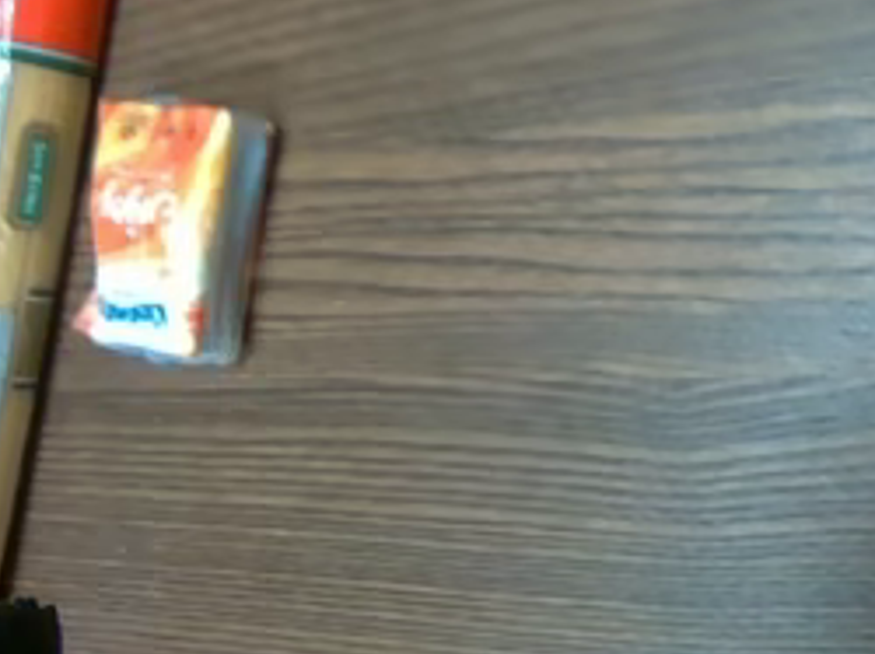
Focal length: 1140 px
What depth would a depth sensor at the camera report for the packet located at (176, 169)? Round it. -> 33 cm
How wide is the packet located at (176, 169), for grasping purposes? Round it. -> 5 cm
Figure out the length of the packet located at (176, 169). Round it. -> 8 cm
